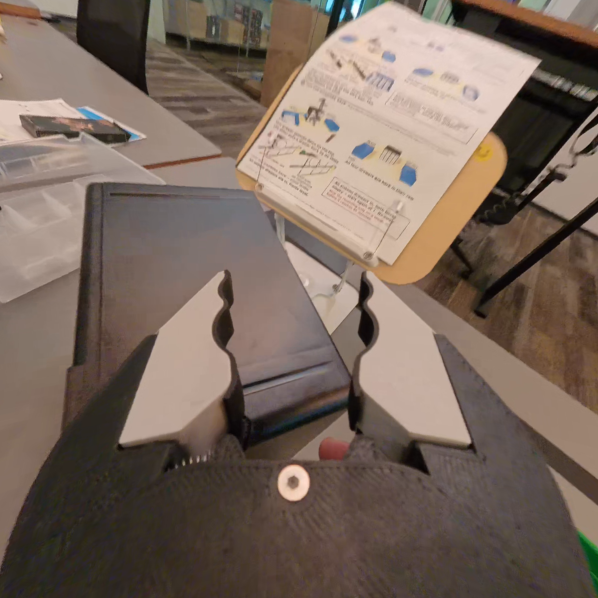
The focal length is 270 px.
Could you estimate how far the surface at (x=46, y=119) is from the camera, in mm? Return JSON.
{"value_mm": 601}
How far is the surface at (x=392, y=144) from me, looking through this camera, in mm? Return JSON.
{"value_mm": 376}
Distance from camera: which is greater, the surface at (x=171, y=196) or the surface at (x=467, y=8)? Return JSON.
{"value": "surface at (x=467, y=8)"}
